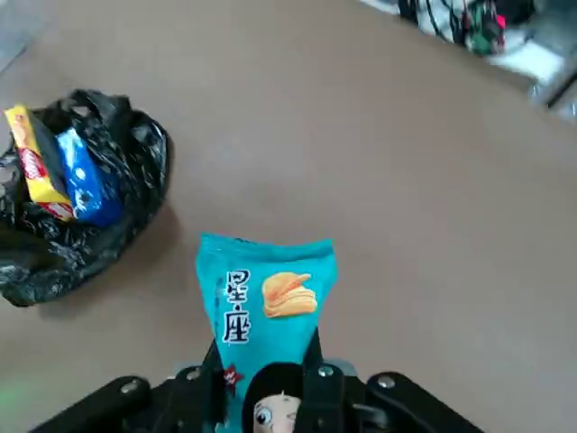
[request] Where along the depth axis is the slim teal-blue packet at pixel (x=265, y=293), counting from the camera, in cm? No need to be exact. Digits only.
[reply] 13
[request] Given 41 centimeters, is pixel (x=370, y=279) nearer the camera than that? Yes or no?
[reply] No.
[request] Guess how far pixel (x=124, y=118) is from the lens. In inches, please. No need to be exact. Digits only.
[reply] 24
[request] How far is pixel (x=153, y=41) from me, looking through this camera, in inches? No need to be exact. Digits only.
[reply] 28
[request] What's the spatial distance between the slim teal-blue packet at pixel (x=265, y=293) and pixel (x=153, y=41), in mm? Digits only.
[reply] 764
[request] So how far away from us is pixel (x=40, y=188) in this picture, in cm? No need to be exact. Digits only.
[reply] 55
